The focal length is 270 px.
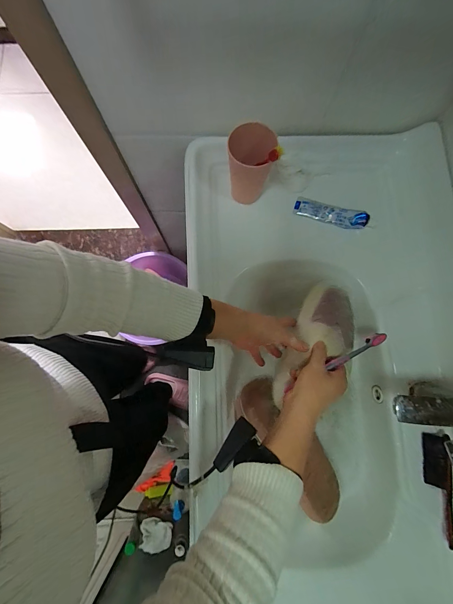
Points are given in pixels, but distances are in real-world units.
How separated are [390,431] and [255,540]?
363 mm

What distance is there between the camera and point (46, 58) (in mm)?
398

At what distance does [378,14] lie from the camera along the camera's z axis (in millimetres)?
364

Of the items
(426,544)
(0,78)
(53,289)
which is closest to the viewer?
(53,289)

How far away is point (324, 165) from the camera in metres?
0.55

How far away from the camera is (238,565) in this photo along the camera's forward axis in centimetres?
24.8

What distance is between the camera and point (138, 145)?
1.853 feet

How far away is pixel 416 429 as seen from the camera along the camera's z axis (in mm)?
467

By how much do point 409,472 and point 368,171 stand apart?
565mm

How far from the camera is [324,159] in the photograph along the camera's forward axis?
0.54 meters

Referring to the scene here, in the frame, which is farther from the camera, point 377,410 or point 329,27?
point 377,410

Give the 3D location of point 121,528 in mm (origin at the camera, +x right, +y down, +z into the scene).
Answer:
(-398, 858, 1012)

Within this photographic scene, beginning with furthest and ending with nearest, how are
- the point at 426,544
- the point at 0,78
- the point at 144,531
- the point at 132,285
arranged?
the point at 0,78 → the point at 144,531 → the point at 426,544 → the point at 132,285

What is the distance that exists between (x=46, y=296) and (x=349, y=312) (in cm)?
46.9

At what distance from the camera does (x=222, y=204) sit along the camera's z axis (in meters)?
0.54

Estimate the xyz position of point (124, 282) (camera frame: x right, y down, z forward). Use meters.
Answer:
(-0.112, -0.021, 0.292)

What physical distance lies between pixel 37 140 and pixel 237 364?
5.502 feet

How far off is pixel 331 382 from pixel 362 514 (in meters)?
0.30

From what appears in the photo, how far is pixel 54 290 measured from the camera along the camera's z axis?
0.24m

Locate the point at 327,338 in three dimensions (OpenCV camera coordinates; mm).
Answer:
(169, 62, 448)

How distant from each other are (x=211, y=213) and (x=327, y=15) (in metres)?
0.32

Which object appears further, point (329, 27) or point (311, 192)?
point (311, 192)

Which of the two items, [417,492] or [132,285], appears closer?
[132,285]
